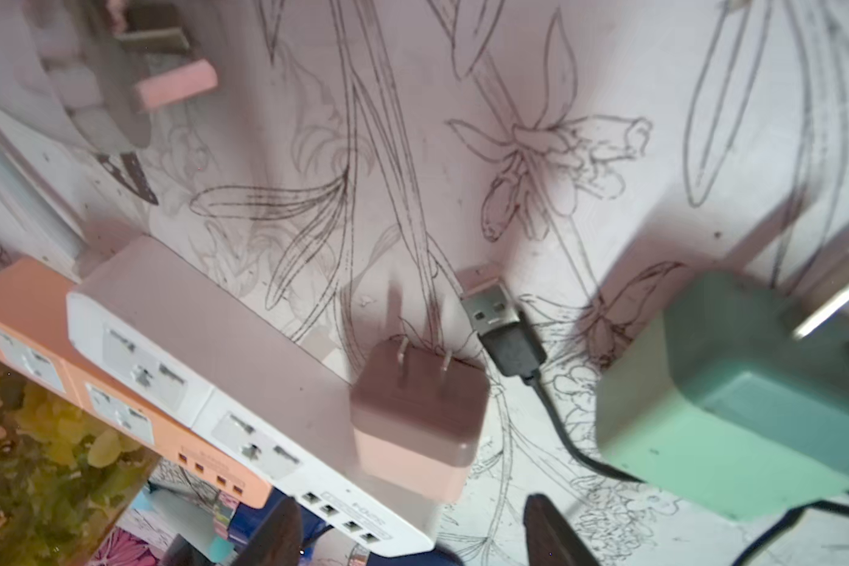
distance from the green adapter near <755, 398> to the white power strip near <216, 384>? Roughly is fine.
6 inches.

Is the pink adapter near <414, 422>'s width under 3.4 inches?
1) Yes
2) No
1)

